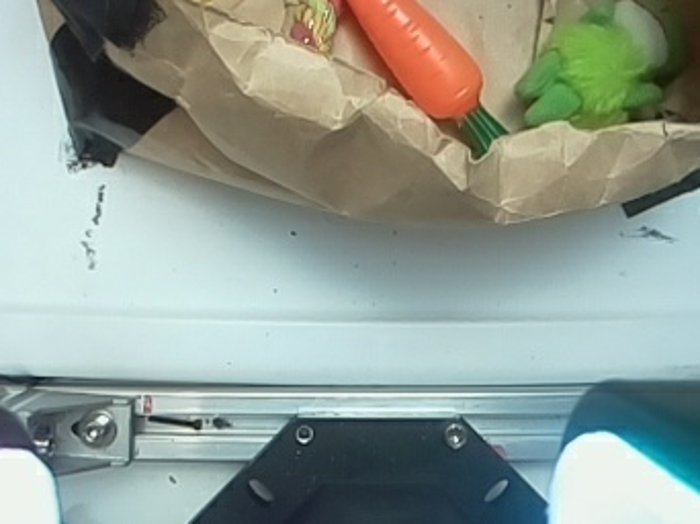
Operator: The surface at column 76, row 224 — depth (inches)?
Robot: 11.1
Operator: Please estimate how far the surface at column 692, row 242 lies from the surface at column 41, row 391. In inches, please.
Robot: 11.5
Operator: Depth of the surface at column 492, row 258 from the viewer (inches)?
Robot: 11.8
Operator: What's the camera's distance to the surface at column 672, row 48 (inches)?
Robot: 11.1
